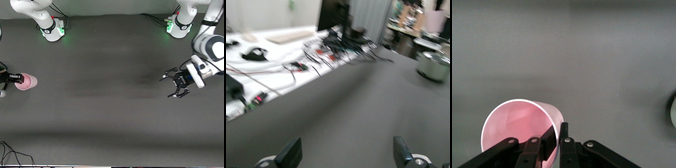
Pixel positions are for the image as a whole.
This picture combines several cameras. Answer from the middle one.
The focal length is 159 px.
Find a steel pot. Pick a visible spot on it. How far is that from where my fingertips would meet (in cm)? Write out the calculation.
Where the fingertips would meet: at (347, 147), depth: about 16.4 cm
Steel pot: at (434, 65), depth: about 109.2 cm
Ahead = object depth - fingertip depth = 109.2 - 16.4 = 92.8 cm
Right of the fingertips: about 54.0 cm
Down from the fingertips: about -21.5 cm
Total distance = sqrt(ahead^2 + right^2 + down^2) = sqrt(92.8^2 + 54.0^2 + (-21.5)^2) = 109.5 cm
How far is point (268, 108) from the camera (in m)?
0.56
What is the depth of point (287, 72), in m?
0.78
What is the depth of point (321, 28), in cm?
99.1
